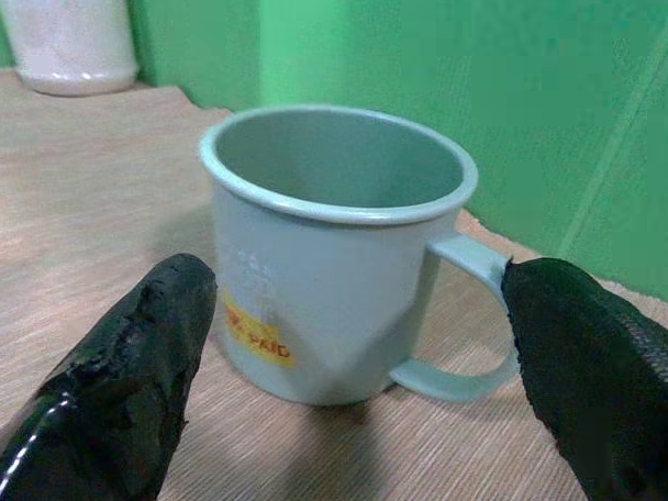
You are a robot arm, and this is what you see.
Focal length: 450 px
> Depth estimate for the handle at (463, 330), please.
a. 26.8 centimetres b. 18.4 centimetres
b
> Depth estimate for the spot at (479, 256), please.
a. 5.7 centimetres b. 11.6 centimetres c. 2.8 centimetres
b
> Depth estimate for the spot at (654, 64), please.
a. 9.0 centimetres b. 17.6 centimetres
b
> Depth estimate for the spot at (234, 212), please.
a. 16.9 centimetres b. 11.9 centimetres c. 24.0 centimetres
b
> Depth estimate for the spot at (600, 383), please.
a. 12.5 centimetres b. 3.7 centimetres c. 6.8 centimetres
c
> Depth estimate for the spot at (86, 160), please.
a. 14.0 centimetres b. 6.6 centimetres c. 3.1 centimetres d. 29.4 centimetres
d
